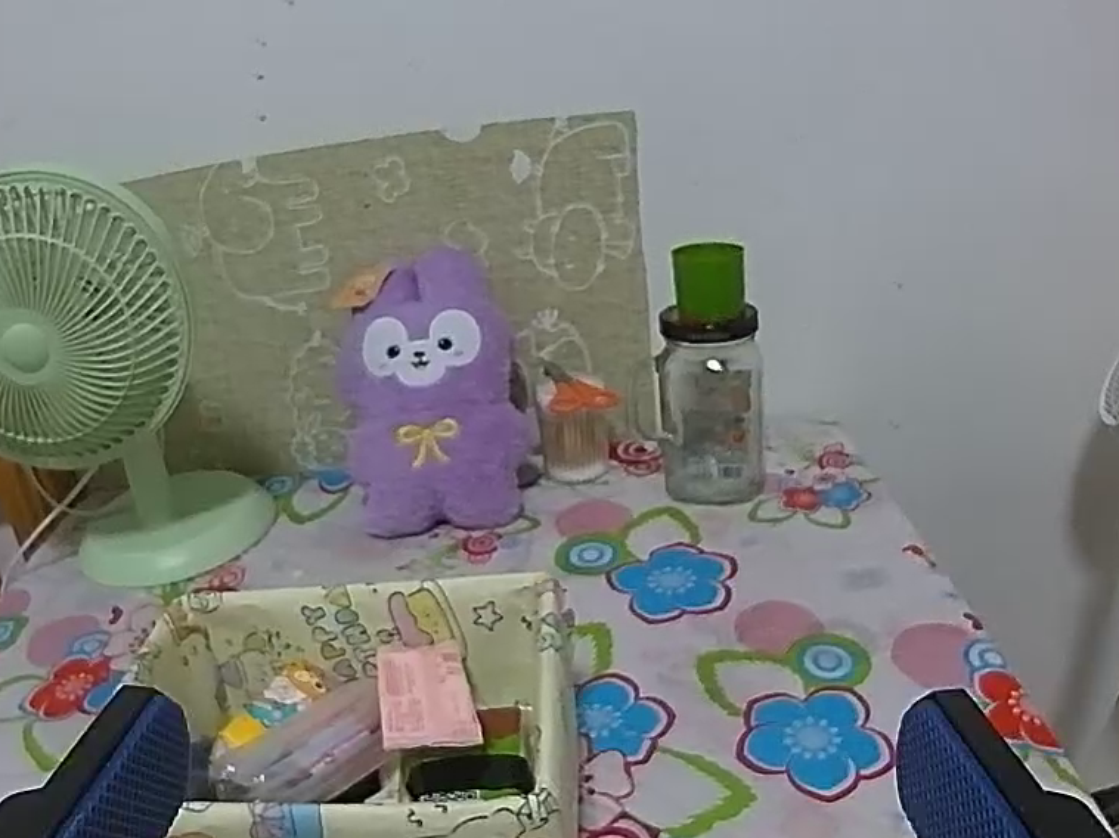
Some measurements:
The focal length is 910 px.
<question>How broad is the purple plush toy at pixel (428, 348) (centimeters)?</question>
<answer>12.5 cm</answer>
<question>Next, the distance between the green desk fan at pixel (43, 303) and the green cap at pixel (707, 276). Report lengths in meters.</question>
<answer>0.443 m</answer>
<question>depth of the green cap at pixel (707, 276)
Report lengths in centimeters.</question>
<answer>61.3 cm</answer>
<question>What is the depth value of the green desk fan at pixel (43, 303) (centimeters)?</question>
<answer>51.3 cm</answer>
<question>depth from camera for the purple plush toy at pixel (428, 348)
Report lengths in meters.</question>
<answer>0.675 m</answer>
